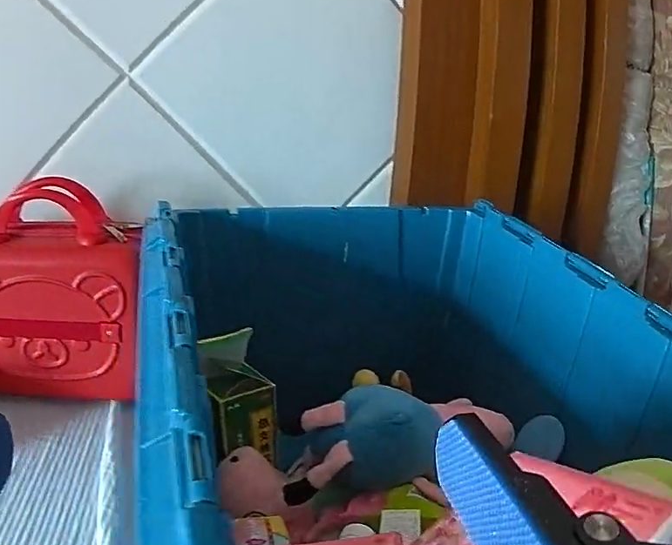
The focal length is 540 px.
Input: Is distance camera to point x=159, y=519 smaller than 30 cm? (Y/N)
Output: Y.
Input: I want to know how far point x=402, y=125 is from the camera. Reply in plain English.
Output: The distance between the camera and point x=402, y=125 comes out to 85.4 cm.
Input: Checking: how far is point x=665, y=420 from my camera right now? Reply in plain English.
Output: The depth of point x=665, y=420 is 37.4 cm.
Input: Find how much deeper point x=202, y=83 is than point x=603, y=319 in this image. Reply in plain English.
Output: Along the optical axis, point x=202, y=83 is offset behind point x=603, y=319 by 31.7 cm.
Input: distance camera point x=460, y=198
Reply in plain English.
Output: From the viewpoint of this photo, point x=460, y=198 is 90.7 cm away.
